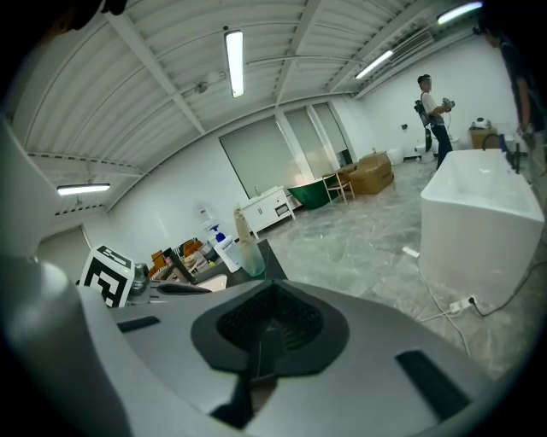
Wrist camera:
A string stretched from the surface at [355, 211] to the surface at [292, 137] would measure 2.25 meters.
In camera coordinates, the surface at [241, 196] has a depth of 2.87 meters.
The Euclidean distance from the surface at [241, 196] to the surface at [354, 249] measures 2.47 meters.
